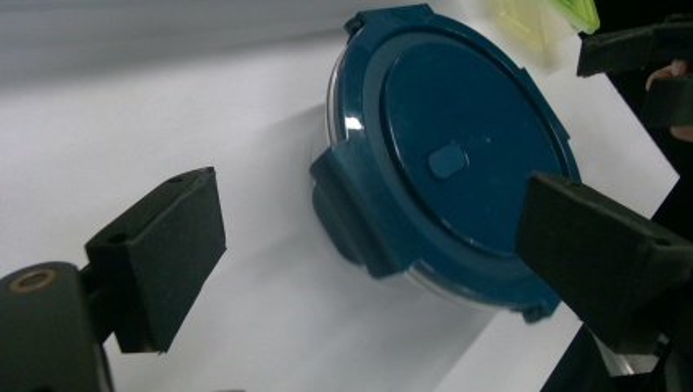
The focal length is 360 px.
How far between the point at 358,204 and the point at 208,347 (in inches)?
3.40

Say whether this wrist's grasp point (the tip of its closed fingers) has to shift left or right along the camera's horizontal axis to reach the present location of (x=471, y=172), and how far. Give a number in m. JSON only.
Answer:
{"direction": "right", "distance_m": 0.049}

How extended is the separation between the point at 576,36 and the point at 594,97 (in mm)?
100

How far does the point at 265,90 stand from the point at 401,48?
0.269ft

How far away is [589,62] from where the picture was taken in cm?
23.1

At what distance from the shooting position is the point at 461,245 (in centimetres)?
13.6

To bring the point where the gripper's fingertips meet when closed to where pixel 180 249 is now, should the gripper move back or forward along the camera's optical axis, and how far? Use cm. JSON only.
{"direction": "back", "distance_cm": 3.2}

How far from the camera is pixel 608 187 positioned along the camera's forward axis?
346 millimetres

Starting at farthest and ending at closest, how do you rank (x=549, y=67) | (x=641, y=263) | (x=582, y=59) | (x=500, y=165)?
(x=549, y=67), (x=582, y=59), (x=500, y=165), (x=641, y=263)

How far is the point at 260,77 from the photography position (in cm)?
20.3

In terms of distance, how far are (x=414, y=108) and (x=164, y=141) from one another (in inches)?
4.52

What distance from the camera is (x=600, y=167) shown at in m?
0.35

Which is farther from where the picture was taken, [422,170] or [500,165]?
[500,165]

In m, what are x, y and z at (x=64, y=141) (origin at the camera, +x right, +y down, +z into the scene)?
(-0.116, -0.023, 0.145)

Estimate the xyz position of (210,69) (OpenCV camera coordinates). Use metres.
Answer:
(-0.073, -0.068, 0.189)

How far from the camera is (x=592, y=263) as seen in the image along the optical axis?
0.07 m

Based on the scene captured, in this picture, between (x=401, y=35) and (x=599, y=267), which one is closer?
(x=599, y=267)

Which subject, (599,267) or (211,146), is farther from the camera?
(211,146)

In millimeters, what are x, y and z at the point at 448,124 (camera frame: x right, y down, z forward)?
(44, -31, 155)

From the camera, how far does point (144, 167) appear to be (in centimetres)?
15.6

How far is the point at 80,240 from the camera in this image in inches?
5.35

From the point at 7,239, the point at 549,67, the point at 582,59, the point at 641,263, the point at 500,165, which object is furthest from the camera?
the point at 549,67

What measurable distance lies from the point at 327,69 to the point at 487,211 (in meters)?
0.14

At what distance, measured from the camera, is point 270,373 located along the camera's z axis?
0.15 metres

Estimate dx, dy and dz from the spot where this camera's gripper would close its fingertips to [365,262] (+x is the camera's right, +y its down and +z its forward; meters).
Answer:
(0.002, 0.029, 0.022)

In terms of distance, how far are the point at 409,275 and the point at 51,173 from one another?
0.474ft

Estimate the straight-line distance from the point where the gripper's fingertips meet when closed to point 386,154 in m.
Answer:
0.03
